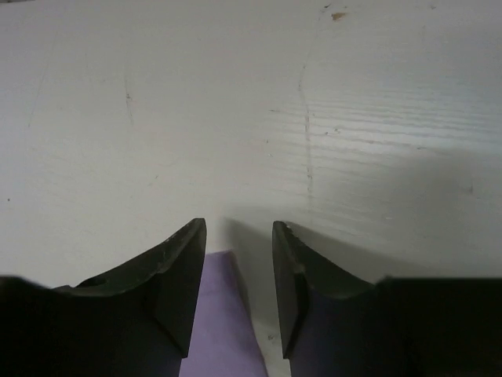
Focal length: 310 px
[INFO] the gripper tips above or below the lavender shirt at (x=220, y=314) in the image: above
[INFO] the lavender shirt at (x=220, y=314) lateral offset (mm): left: 10
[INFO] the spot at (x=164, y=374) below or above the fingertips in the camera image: below
